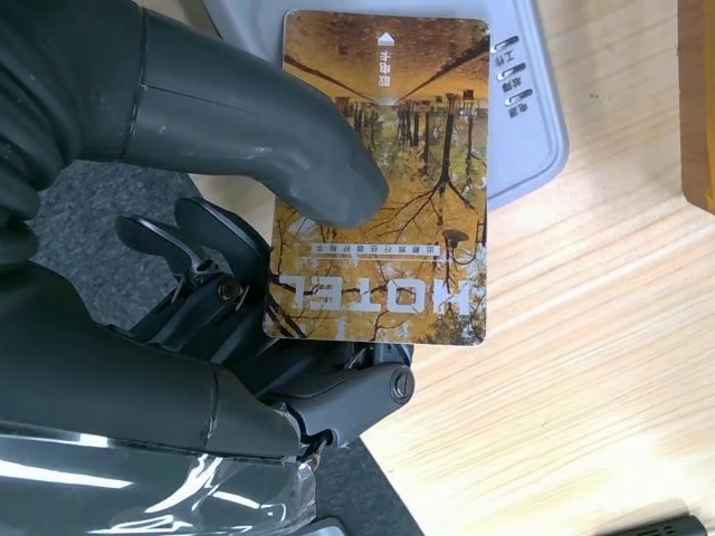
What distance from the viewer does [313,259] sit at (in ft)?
0.414

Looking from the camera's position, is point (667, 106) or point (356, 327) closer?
point (356, 327)

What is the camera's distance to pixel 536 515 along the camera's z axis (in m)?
0.287

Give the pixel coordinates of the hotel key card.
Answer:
[383, 178]

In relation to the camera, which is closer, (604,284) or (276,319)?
(276,319)

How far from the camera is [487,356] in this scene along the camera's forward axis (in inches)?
9.37

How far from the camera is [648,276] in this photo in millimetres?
229

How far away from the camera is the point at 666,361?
249 mm

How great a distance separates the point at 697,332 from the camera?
244 millimetres

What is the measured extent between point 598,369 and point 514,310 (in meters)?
0.063

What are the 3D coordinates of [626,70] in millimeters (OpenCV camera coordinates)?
(109, -80, 191)

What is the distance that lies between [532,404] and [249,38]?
21.8 cm

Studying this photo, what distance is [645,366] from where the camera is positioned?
250mm

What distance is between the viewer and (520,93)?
0.158m

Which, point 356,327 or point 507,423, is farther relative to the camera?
point 507,423

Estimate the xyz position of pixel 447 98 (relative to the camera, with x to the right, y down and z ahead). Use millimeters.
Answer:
(24, -45, 129)

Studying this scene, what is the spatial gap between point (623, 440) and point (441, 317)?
0.699 feet

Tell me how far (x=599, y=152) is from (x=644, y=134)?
0.021 m
